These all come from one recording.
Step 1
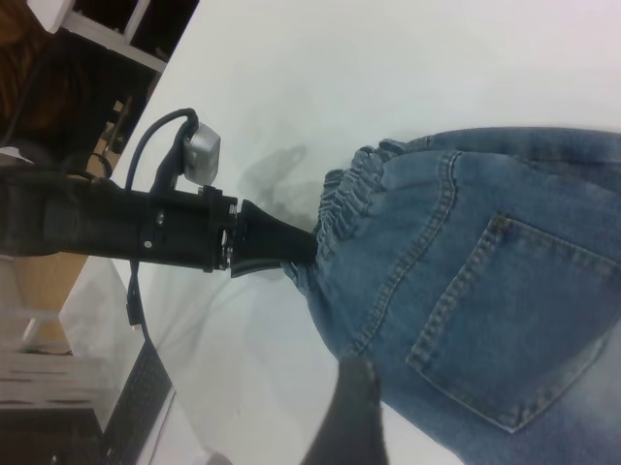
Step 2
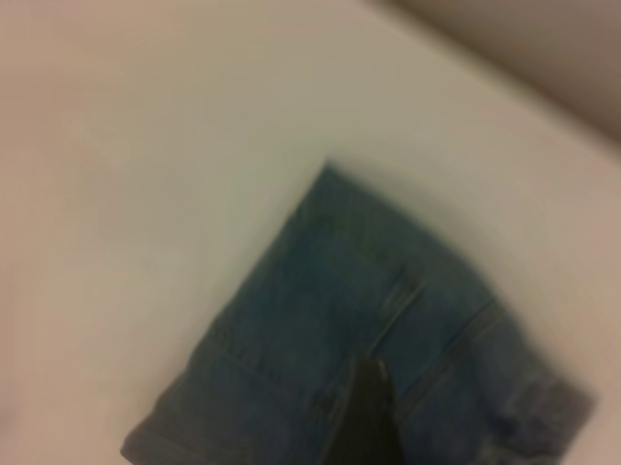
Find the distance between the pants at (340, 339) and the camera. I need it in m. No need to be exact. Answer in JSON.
{"value_m": 0.44}
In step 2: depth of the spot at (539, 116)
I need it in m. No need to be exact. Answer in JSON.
{"value_m": 0.49}
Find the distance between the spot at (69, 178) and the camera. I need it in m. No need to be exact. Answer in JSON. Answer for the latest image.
{"value_m": 0.46}
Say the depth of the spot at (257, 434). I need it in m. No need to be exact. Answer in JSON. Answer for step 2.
{"value_m": 0.42}
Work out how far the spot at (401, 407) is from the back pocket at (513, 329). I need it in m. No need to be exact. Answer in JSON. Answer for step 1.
{"value_m": 0.28}
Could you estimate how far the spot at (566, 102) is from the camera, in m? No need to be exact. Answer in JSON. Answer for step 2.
{"value_m": 0.50}
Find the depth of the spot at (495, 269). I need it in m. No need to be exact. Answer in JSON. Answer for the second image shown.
{"value_m": 0.45}
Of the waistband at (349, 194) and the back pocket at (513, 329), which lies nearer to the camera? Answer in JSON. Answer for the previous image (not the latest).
{"value": "back pocket"}
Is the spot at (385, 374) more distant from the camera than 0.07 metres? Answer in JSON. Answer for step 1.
{"value": true}
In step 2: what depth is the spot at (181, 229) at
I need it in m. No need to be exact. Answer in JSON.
{"value_m": 0.45}
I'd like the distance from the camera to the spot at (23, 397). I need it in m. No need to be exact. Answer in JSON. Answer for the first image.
{"value_m": 1.19}
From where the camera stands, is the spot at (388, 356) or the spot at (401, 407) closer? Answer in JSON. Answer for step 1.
{"value": "spot at (401, 407)"}
